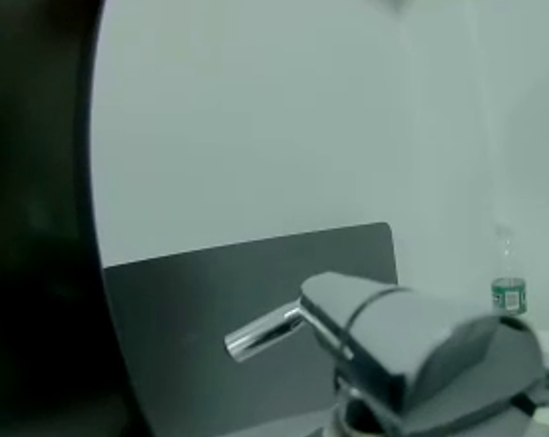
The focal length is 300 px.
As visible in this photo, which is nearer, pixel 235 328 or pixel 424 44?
pixel 235 328

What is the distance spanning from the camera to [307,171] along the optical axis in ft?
1.519

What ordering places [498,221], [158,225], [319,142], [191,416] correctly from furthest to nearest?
[498,221] → [319,142] → [158,225] → [191,416]

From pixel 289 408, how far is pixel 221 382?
0.100m

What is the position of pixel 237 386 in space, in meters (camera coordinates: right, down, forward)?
(-0.050, 0.173, 0.306)

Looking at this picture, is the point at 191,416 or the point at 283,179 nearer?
the point at 191,416

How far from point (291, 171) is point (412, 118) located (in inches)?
15.21

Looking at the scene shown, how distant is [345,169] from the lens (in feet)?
1.658

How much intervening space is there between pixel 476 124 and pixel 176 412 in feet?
2.431

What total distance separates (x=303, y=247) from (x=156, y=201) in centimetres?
17.2

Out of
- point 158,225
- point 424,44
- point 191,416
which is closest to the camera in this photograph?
point 191,416

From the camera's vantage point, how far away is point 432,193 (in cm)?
63.1

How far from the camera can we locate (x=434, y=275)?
0.618 metres

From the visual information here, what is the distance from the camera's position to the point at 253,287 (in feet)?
1.091

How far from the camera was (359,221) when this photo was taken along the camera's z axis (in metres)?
0.505

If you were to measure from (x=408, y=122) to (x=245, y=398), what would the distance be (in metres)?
0.622

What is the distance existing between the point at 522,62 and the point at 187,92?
0.660m

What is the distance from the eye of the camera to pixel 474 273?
57.1cm

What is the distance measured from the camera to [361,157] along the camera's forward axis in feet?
1.741

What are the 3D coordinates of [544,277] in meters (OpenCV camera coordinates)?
(0.566, 0.115, 0.457)

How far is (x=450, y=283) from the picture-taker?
60.5 cm

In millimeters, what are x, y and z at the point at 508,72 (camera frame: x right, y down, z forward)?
(483, -364, 516)

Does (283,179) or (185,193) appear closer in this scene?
(185,193)
